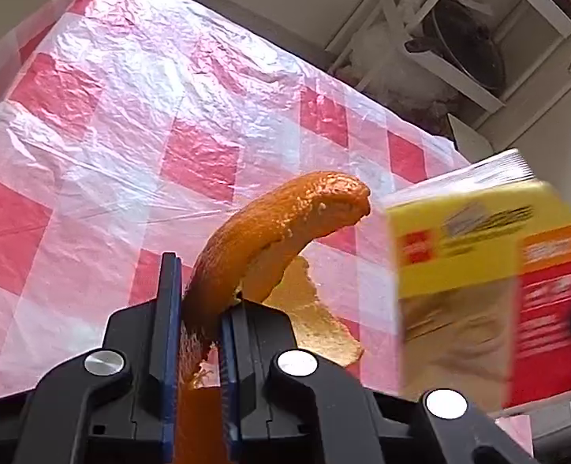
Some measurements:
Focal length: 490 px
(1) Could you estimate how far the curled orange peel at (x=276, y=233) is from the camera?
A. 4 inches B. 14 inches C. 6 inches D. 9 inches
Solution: A. 4 inches
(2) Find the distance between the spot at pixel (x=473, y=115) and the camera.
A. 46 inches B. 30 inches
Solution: A. 46 inches
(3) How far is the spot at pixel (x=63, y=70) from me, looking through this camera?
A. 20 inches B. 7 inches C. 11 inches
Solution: C. 11 inches
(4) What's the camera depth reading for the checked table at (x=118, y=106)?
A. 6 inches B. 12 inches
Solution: B. 12 inches
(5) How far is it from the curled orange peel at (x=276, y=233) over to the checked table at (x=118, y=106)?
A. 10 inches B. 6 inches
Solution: A. 10 inches
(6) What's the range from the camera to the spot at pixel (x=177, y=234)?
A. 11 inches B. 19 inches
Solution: A. 11 inches
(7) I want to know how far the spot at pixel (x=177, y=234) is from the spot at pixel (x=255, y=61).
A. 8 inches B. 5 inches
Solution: A. 8 inches
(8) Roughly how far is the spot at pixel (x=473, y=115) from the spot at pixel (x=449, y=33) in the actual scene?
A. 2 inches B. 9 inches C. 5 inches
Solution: B. 9 inches
